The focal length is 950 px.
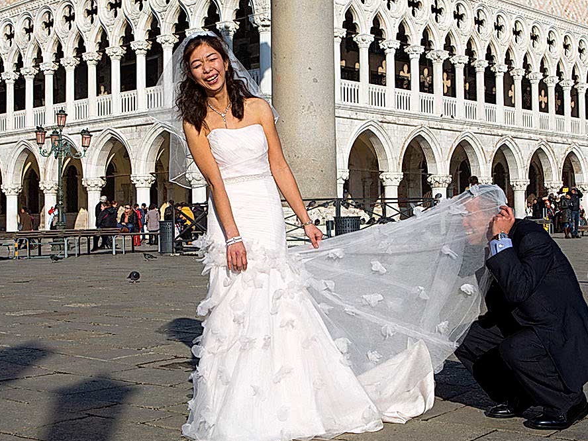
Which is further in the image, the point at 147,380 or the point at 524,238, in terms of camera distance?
the point at 147,380

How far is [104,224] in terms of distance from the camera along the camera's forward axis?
70.7 feet

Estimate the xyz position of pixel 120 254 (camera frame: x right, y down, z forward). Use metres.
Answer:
(-3.46, 0.68, 19.00)

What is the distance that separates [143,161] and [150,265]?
10.0 meters

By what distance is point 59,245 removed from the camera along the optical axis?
17.9 metres

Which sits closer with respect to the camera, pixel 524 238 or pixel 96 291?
pixel 524 238

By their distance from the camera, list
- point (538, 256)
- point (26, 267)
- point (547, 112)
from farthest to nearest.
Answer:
point (547, 112) > point (26, 267) > point (538, 256)

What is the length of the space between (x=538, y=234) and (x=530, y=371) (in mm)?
522

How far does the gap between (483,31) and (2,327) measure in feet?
73.9

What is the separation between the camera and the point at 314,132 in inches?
405

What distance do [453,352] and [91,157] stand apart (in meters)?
22.7

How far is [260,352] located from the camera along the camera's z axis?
360cm

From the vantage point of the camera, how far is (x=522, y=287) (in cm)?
359

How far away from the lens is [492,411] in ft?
12.3

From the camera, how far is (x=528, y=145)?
28796mm

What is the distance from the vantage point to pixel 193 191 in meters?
23.6

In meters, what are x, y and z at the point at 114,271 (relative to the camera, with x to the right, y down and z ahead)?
(-2.51, 0.71, 13.36)

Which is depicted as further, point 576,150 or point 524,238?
point 576,150

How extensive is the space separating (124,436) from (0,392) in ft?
3.60

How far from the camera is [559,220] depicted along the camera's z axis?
1015 inches

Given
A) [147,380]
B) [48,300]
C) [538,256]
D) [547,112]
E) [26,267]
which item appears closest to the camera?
[538,256]

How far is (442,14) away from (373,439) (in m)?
23.1

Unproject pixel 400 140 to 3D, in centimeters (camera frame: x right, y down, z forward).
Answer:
(269, -204, 2407)
